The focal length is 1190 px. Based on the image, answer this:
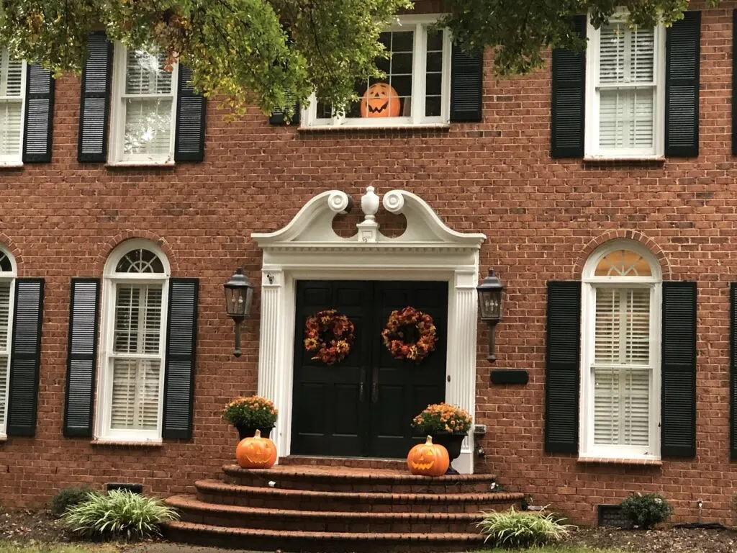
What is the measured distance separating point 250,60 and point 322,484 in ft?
14.6

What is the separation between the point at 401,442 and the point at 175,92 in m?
4.93

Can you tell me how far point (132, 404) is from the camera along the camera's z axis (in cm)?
1404

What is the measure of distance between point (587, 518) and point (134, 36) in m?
6.79

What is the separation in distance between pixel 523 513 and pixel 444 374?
6.66 feet

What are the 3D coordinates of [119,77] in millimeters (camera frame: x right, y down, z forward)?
(-3013, -2404, 14375)

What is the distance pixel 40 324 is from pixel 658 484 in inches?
287

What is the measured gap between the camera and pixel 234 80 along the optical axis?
11.2 metres

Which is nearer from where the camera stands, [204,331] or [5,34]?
[5,34]

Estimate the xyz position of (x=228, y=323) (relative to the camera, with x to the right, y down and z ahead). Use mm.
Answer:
(-1616, 544, 13734)

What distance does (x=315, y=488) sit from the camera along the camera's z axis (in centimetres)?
1242

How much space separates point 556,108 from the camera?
13.1 metres

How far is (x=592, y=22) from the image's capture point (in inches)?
404

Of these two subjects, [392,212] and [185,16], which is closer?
[185,16]

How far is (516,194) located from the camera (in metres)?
13.2

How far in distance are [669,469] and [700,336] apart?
1435 millimetres

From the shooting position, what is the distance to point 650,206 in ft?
42.3

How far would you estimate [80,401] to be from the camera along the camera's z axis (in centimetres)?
1388

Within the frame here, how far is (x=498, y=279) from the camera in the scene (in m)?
13.0

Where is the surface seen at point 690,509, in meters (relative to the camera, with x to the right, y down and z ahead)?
(3.37, 2.44, 12.45)
